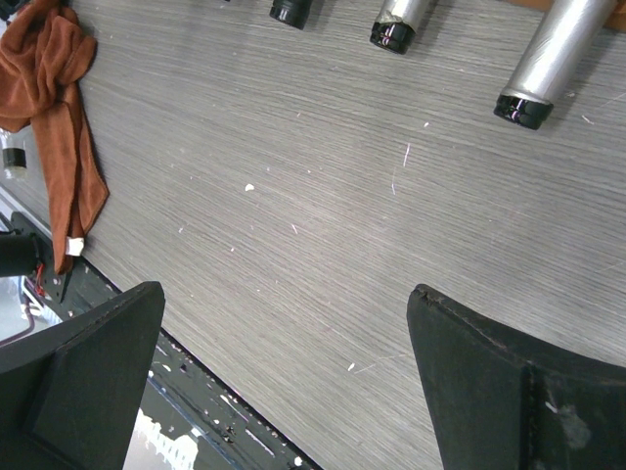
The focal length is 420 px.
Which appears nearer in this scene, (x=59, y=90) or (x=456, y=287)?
(x=456, y=287)

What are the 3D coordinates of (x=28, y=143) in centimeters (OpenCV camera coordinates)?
(-44.0, -14.2, 62.9)

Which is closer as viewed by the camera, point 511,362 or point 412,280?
point 511,362

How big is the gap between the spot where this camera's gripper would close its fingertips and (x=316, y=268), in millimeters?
211

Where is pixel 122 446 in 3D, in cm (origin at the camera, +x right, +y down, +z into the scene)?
(-5.3, 5.8, 11.3)

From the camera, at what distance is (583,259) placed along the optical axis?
0.845 ft

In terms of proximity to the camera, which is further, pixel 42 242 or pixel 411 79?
pixel 42 242

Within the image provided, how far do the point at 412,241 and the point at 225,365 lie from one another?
0.752 ft

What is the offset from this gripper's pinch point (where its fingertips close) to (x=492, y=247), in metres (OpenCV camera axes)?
(0.129, -0.012, 0.136)

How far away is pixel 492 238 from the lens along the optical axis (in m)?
0.284

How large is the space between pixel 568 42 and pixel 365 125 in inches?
5.65

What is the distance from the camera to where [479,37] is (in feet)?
0.943

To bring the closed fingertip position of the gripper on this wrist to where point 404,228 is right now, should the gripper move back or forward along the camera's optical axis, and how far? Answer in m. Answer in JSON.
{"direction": "forward", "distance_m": 0.168}

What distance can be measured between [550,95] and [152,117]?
40.2cm

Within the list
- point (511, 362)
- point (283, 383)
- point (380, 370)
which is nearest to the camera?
point (511, 362)

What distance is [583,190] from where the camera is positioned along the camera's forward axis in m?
0.257

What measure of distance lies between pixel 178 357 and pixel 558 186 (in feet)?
1.285

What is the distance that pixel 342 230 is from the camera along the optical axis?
34.5cm

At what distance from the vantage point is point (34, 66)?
543mm

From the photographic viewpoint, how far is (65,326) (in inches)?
3.85

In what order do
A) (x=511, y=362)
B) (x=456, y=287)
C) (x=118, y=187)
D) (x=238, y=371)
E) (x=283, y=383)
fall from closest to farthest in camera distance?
1. (x=511, y=362)
2. (x=456, y=287)
3. (x=283, y=383)
4. (x=238, y=371)
5. (x=118, y=187)

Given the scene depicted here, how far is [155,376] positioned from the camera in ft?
1.570

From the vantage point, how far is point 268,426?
1.281 ft

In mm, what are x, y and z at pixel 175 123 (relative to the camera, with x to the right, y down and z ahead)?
(-151, -121, 457)

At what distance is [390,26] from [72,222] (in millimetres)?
475

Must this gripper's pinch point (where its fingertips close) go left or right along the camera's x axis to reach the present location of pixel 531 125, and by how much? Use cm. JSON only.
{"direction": "right", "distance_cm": 13.2}

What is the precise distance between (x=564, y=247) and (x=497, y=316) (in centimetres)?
6.0
